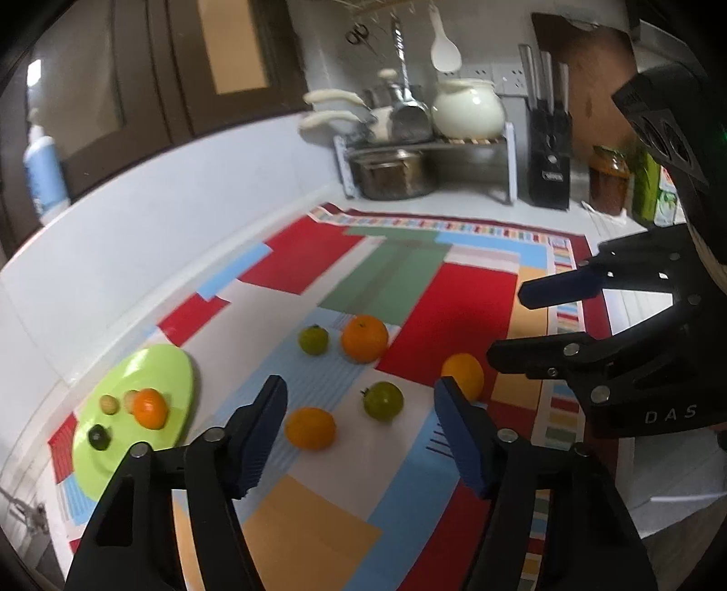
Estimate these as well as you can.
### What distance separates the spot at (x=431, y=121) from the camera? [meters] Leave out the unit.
0.475

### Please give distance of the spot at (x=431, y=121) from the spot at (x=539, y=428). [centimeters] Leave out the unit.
57.4

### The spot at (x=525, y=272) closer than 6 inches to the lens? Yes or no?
No.

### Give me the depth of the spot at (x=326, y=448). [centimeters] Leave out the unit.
18.0

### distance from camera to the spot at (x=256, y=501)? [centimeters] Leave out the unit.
15.0

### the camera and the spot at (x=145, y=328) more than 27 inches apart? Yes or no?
No.

